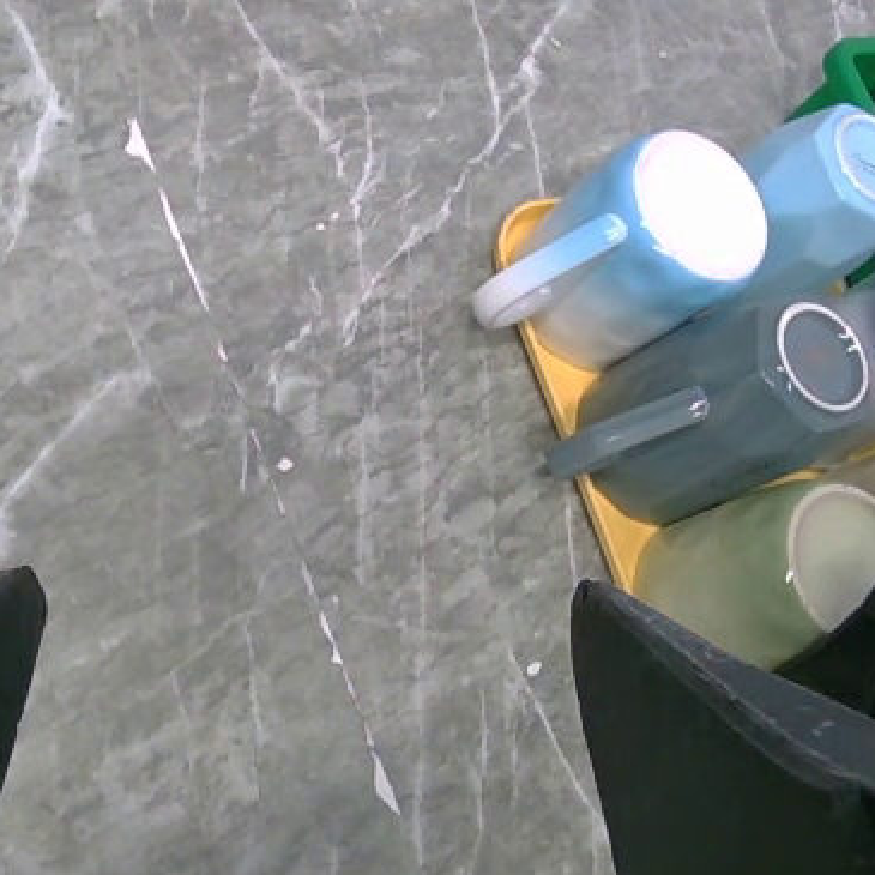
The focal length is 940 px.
the mug at pixel (660, 233) length estimate: 11.5 centimeters
the mug at pixel (660, 233) physical width: 7.7 centimeters
measured distance the yellow board at pixel (622, 538) to the mug at pixel (660, 233): 14.3 centimeters
closest between the mug at pixel (660, 233) and the yellow board: the mug
